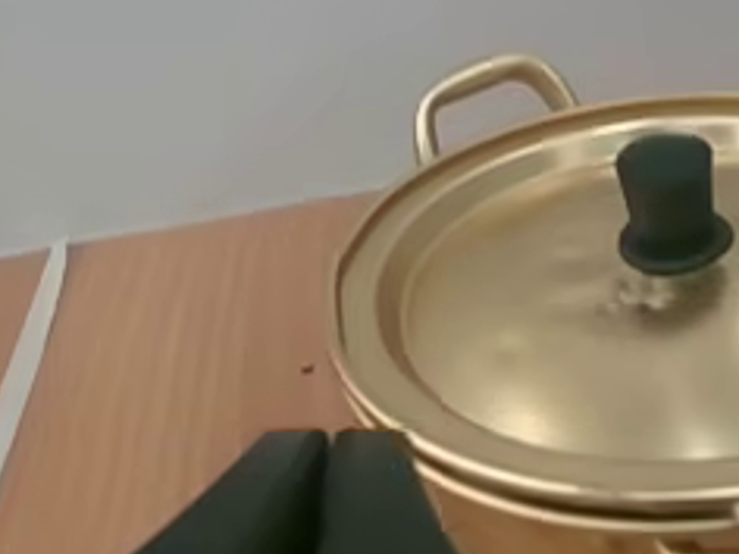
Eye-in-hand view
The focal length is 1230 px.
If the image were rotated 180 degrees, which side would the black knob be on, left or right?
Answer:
Left
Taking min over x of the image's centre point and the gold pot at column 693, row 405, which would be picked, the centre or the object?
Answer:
The centre
